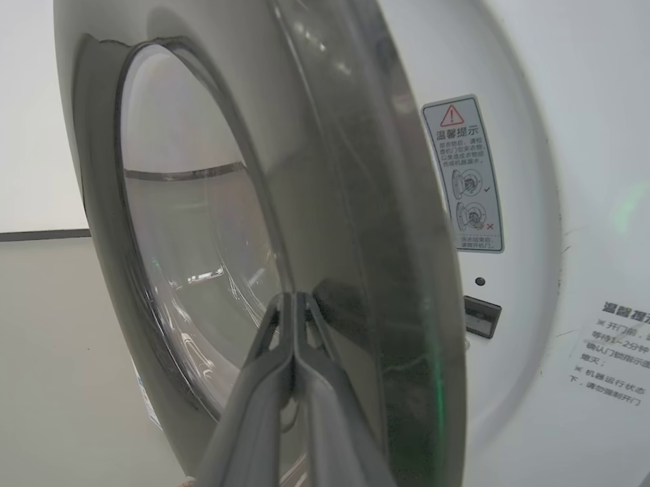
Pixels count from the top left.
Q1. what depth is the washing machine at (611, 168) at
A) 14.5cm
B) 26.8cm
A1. A)

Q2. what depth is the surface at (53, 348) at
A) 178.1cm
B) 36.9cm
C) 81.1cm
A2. C)

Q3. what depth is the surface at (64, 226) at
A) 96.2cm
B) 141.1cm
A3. B)

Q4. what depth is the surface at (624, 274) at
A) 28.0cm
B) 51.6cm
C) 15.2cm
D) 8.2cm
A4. C)

